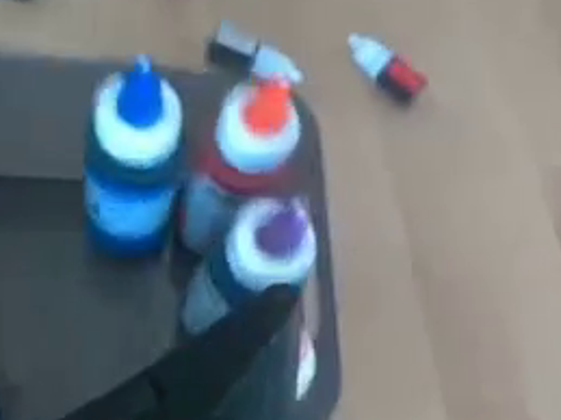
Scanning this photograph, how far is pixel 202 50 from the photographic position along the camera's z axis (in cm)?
37.4

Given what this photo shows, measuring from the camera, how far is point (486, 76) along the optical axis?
414mm

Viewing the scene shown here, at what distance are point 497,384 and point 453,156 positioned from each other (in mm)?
126

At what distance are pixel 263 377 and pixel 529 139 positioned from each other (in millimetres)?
353

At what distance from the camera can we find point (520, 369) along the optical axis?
33.9 centimetres

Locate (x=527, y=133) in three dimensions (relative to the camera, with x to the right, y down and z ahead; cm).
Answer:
(14.7, -4.6, 40.4)

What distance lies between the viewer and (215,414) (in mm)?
72

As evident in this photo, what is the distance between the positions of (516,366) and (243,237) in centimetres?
18.4

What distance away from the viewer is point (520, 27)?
43.7cm

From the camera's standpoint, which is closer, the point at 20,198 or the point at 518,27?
the point at 20,198

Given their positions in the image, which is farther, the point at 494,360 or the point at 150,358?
the point at 494,360

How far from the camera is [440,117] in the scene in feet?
1.29

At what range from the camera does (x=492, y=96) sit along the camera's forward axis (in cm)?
40.9

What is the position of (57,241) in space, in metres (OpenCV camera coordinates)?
(-0.093, 0.013, 0.316)

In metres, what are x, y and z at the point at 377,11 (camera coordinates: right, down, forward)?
(0.058, -0.117, 0.412)

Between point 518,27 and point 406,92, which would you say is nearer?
point 406,92

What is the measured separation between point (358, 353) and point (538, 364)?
0.315 feet

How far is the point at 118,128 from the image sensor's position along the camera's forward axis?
0.24 m

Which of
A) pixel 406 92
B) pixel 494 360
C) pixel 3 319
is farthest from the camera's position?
pixel 406 92

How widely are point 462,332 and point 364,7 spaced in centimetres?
19.7

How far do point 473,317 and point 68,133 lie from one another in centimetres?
20.6

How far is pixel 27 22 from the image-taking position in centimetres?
35.7

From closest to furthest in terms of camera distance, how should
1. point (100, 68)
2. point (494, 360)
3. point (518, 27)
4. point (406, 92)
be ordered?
point (100, 68), point (494, 360), point (406, 92), point (518, 27)
